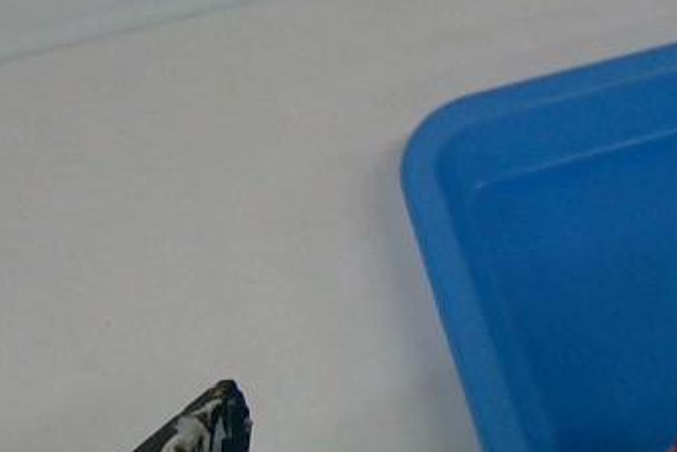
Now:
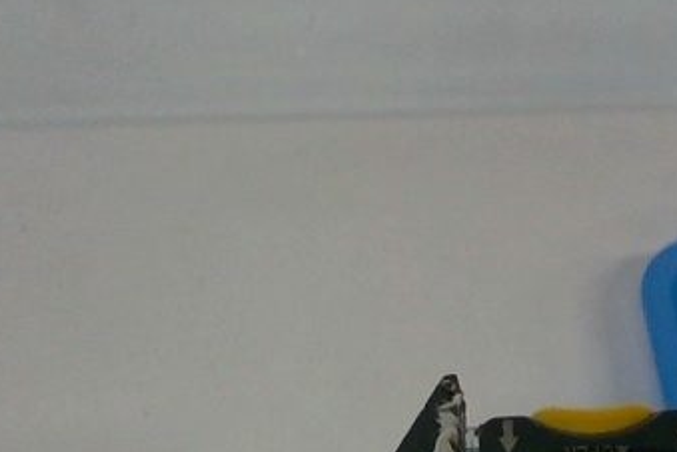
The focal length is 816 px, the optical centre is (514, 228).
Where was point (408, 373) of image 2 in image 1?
[160, 328]
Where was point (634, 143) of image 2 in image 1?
[398, 4]
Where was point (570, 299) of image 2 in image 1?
[338, 199]
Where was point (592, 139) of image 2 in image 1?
[349, 10]
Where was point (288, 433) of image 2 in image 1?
[26, 431]
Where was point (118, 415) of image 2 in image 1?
out of view
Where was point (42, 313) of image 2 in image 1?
out of view
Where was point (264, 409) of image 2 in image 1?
out of view
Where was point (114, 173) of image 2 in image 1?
out of view
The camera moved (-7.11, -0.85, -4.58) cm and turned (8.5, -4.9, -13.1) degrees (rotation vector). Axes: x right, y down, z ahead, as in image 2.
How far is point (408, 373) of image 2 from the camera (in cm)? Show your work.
Match in image 1: (160, 328)
Lens distortion: small
With the camera's turn undone = (160, 328) rotated by (-8.5, 4.9, 13.1) degrees = (206, 372)
Parallax in x = 206 - 408 = -202 px
Pixels from centre = 206 - 514 = -308 px
Depth = (focal length * move right - pixels from centre * move ahead) / parallax = (816 * (-7.11) - (-308) * (-4.58)) / (-202) = (-5801.76 - 1410.64) / (-202) = -7212.4 / (-202) = 35.7 cm
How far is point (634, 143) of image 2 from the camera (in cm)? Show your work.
Match in image 1: (398, 4)
Lens distortion: small
With the camera's turn undone = (398, 4) rotated by (-8.5, 4.9, 13.1) degrees = (509, 118)
Parallax in x = 509 - 634 = -125 px
Pixels from centre = 509 - 514 = -5 px
Depth = (focal length * move right - pixels from centre * move ahead) / parallax = (816 * (-7.11) - (-5) * (-4.58)) / (-125) = (-5801.76 - 22.9) / (-125) = -5824.66 / (-125) = 46.6 cm
